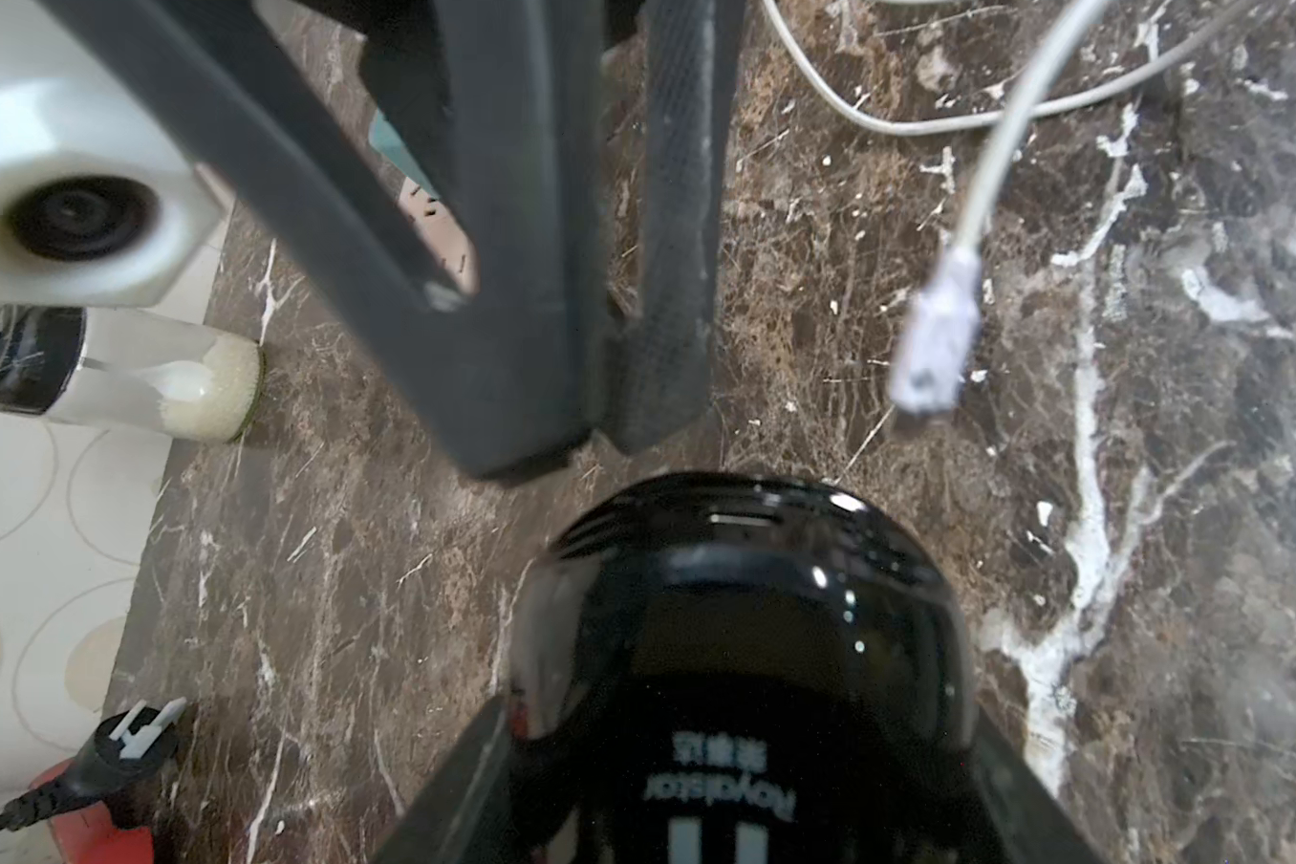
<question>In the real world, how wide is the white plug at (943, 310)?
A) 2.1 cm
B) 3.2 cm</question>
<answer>A</answer>
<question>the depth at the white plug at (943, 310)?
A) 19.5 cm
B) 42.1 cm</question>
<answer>A</answer>
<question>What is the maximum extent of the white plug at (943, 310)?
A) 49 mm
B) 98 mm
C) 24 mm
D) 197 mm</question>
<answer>A</answer>
